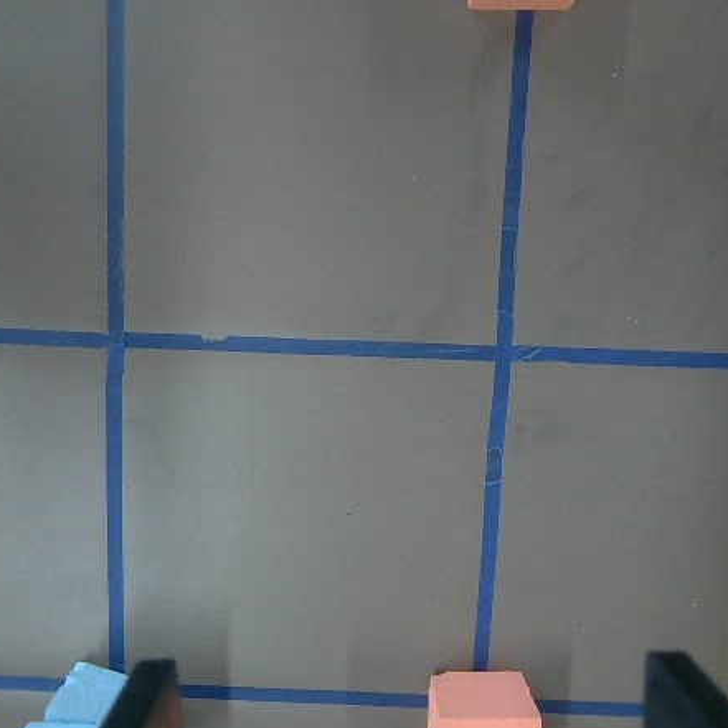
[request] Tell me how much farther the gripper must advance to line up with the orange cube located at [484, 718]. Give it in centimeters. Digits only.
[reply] 29.0
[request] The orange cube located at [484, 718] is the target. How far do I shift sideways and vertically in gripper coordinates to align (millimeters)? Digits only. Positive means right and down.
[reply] (69, 172)
